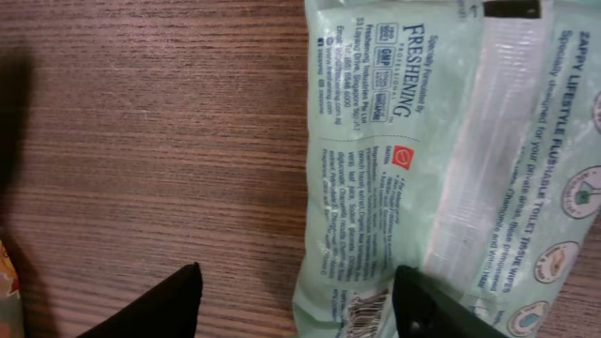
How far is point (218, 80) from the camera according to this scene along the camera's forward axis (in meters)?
0.105

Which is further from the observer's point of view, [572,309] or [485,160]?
[572,309]

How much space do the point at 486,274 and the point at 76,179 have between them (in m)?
0.150

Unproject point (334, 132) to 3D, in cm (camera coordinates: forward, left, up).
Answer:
(7.5, -0.9, 0.9)

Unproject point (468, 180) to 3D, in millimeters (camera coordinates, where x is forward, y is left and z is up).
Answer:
(75, -42, -3)

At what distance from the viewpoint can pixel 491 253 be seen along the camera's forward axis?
3.10 inches

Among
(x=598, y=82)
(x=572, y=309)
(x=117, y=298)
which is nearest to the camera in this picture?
(x=598, y=82)

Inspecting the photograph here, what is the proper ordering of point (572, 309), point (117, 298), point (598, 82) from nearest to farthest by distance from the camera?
point (598, 82), point (572, 309), point (117, 298)

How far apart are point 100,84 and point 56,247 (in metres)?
0.078

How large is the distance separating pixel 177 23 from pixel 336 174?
0.250 ft

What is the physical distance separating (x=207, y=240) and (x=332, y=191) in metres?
0.065

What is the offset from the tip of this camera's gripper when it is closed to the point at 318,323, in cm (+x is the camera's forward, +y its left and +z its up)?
(0.6, -0.7, -1.7)

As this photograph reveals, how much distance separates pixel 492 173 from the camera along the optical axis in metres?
0.073

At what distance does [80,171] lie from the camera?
0.123 metres

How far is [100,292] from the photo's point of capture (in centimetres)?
13.6

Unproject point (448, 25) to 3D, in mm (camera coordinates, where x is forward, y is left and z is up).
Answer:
(65, -32, 31)

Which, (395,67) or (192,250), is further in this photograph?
(192,250)

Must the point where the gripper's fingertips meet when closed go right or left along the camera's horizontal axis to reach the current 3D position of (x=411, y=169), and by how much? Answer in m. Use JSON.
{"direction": "right", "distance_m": 0.029}

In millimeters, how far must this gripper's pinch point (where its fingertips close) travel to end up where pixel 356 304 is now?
20

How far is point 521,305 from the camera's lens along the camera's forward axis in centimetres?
8.3

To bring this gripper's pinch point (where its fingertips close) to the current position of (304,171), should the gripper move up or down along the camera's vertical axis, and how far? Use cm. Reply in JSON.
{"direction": "up", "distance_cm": 3.4}

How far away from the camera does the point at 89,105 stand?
11.6 cm

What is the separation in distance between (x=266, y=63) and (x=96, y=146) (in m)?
0.076

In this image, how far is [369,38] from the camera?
0.067 metres

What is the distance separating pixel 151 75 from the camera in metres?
0.109

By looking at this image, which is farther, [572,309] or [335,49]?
[572,309]
